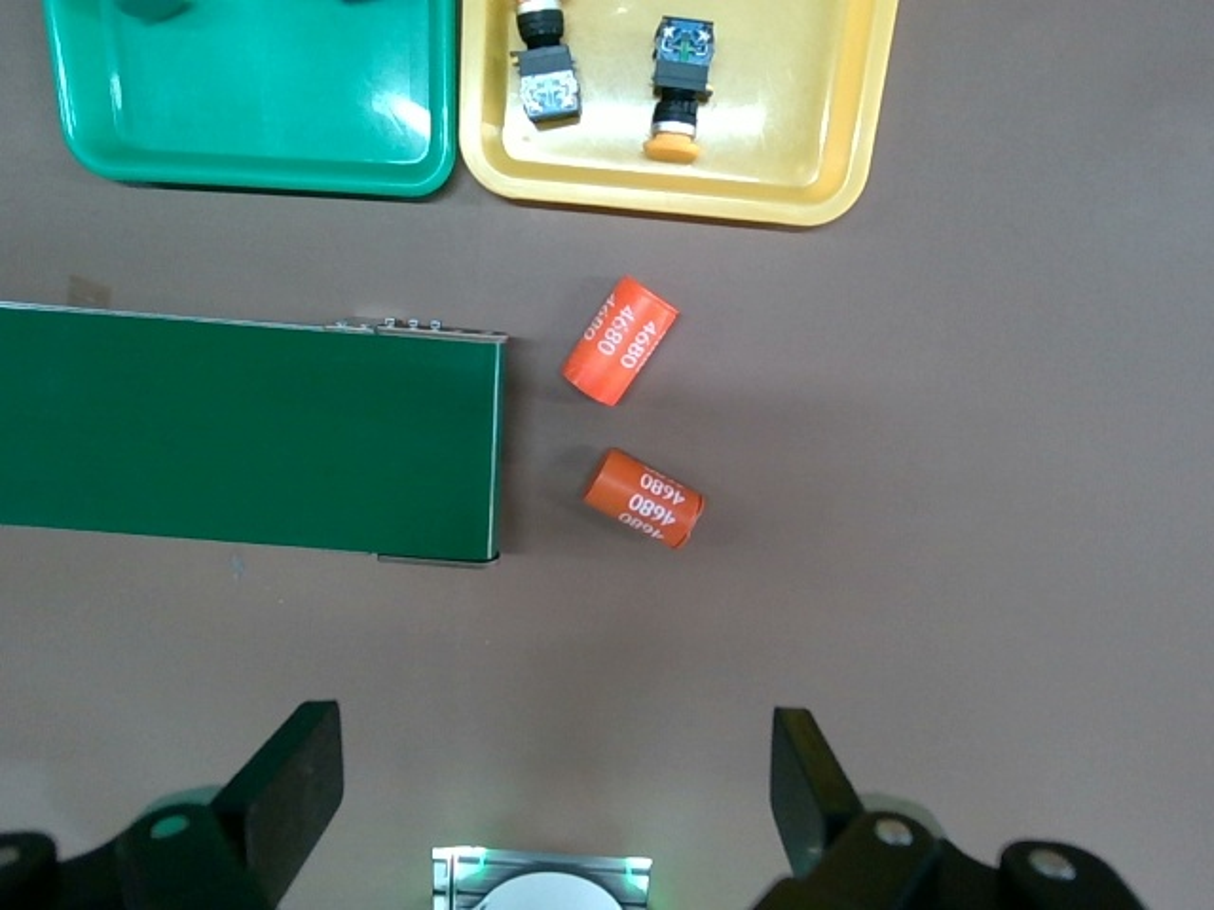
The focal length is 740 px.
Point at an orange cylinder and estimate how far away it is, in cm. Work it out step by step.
Location: (634, 493)
Endpoints: (596, 473), (693, 526)
Span in the image = √((693 − 596)² + (526 − 473)²) = 111 px
Physical span ≈ 7.9 cm
Depth = focal length × physical span / span in the image = 740 × 7.9 / 111 = 52.7 cm
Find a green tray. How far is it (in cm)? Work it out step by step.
Location: (300, 95)
Endpoints: (59, 98), (454, 98)
Span in the image = 454 − 59 = 395 px
Physical span ≈ 25.0 cm
Depth = focal length × physical span / span in the image = 740 × 25.0 / 395 = 46.8 cm
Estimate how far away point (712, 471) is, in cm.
55.8
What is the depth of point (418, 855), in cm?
65.9
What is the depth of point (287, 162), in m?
0.488
